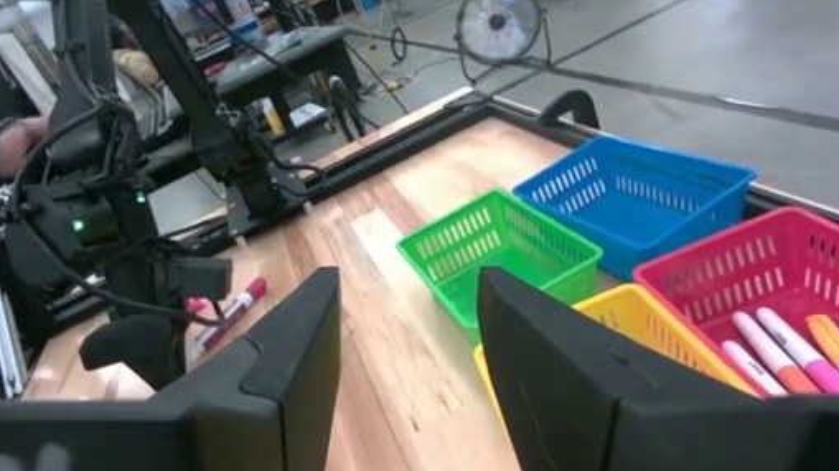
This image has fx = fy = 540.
### Which way is the green bin near (493, 233), left or right of the gripper jaws? Tell me briefly.
Right, I think.

### Need depth of the yellow cap from the camera. [centimeters] Tell me briefly.
Maybe 30.5cm.

### what's the side-to-side gap from the fingers to the yellow cap
[centimeters] Tell me briefly.
Approximately 25.9cm right.

### How far does the TCP still need to travel forward to reach the level of the red slotted bin near (790, 264) (centimeters)? Answer in a sentence.
The red slotted bin near (790, 264) is 21.2cm ahead.

### Could you tell me how far to the left or right the red slotted bin near (790, 264) is from the fingers (centimeters)? Tell me briefly.
About 27.2cm right, I think.

### wrist camera: gripper needs up or down to point at the yellow cap? Answer in a sentence.
Camera frame says down.

